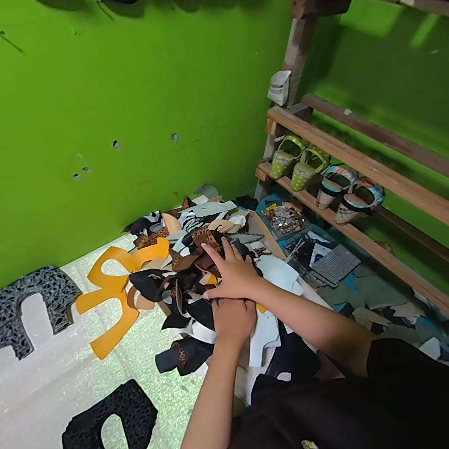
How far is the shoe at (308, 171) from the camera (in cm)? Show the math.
Opposite edges: (320, 149), (294, 191)
Actual span parallel to the image plane ≈ 15.2 cm
Apparent span = √((320 − 294)² + (191 − 149)²) = 49 px
Focal length ≈ 210 px
Depth = focal length × actual span / apparent span = 210 × 15.2 / 49 = 65.1 cm
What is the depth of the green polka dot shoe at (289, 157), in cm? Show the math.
Opposite edges: (298, 137), (273, 179)
Actual span parallel to the image plane ≈ 15.8 cm
Apparent span = √((298 − 273)² + (179 − 137)²) = 49 px
Depth = focal length × actual span / apparent span = 210 × 15.8 / 49 = 67.7 cm
